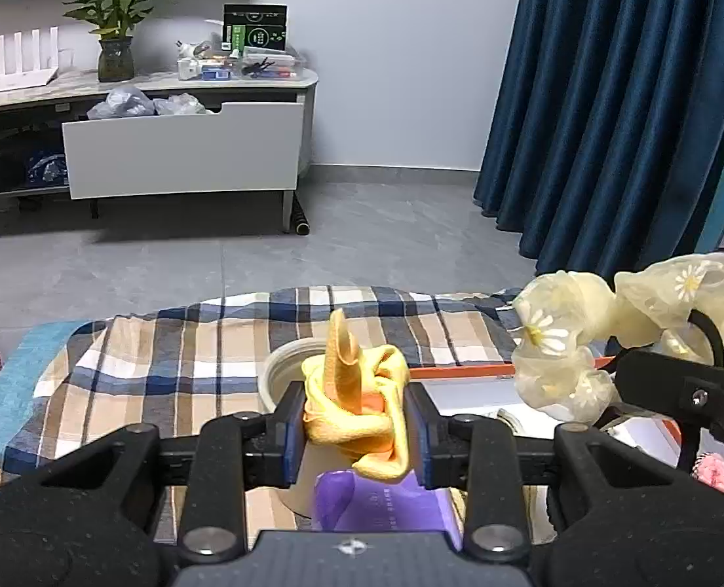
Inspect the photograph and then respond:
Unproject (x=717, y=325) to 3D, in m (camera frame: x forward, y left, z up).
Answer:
(0.127, -0.114, -0.011)

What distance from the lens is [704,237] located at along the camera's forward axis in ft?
3.774

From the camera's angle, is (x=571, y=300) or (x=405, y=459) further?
(x=571, y=300)

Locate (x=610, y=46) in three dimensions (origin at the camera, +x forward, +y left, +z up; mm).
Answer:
(1012, -636, 624)

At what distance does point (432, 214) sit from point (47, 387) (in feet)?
4.722

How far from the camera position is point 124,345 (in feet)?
1.347

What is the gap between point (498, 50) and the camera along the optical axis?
1.566m

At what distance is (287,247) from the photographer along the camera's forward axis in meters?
1.360

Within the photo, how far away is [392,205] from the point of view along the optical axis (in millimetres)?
1662

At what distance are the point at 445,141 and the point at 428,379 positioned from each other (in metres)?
1.534

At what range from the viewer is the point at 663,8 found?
81.7 centimetres

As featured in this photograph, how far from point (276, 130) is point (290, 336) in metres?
0.797

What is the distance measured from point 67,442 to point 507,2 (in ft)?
5.806

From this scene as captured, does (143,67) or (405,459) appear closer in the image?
(405,459)

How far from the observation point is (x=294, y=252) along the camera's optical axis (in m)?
1.347

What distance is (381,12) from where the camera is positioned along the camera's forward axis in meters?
1.413

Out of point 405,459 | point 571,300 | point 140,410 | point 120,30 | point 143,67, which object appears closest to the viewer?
point 405,459

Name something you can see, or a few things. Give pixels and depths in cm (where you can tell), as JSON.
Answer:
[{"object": "purple pouch", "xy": [383, 504], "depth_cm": 22.5}, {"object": "white round cup", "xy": [286, 377]}, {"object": "pale yellow scrunchie", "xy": [586, 334], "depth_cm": 15.4}, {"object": "bunched orange-yellow cloth scrunchie", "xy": [355, 409], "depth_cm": 14.0}, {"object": "TV console", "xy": [129, 144], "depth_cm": 103.0}, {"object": "plaid cloth", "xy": [175, 360], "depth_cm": 41.6}]
